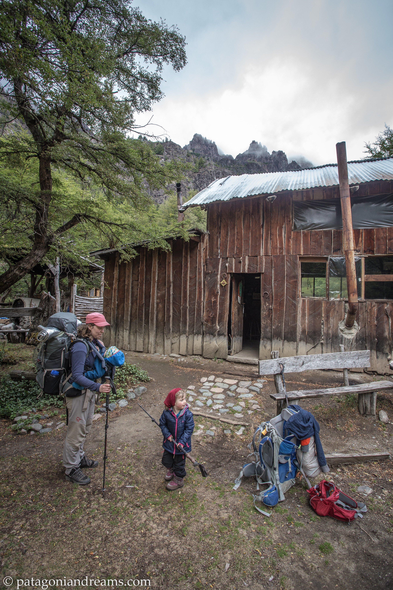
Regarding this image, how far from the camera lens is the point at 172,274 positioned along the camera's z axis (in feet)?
28.9

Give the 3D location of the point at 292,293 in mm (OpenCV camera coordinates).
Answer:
(2758, -31, 7371)

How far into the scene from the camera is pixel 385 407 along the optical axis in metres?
4.82

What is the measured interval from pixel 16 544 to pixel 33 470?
43.2 inches

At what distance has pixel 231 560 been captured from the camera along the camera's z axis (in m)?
2.14

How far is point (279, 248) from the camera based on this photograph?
756 centimetres

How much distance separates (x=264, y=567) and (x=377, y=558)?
3.18 feet

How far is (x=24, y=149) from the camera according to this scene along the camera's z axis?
4961mm

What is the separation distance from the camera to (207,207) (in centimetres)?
840

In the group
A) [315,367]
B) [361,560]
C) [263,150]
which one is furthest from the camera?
[263,150]

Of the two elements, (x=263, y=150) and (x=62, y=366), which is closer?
(x=62, y=366)

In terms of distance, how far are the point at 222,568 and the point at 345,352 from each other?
4.50 m

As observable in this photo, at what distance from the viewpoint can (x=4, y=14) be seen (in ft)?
8.79

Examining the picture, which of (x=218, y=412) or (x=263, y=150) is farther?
(x=263, y=150)

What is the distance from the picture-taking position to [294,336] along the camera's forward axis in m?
7.32

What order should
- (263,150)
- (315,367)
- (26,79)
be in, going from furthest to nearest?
1. (263,150)
2. (315,367)
3. (26,79)

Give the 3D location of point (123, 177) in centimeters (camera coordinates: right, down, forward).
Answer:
(-179, -284, 626)

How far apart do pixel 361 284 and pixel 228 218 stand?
13.9 ft

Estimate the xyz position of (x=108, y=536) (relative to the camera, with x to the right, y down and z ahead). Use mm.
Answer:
(-792, 2169, 2318)

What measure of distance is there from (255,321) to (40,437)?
990 cm

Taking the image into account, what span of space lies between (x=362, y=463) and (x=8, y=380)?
21.4 feet

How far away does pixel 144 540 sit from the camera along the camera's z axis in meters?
2.29
